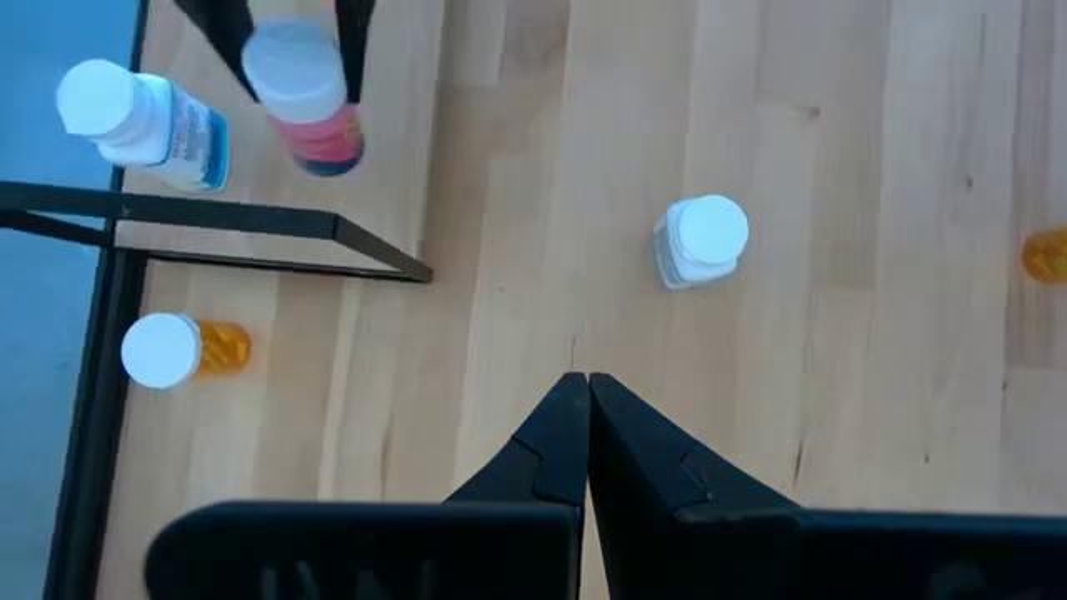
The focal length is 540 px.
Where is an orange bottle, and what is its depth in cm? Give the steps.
Position in the image: (1042, 257)
Opposite edges: (1044, 232), (1044, 282)
Apparent size = 282 - 232 = 50 px
Real size: about 3.5 cm
Distance from the camera = focal length * real size / apparent size = 540 * 3.5 / 50 = 37.8 cm
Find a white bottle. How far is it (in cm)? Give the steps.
Position in the image: (154, 130)
Opposite edges: (130, 165), (163, 78)
Apparent size = sqrt((163 - 130)^2 + (165 - 78)^2) = 93 px
Real size: about 4.9 cm
Distance from the camera = focal length * real size / apparent size = 540 * 4.9 / 93 = 28.5 cm
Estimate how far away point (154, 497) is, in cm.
37.7
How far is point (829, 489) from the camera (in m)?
0.370
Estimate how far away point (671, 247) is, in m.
0.331
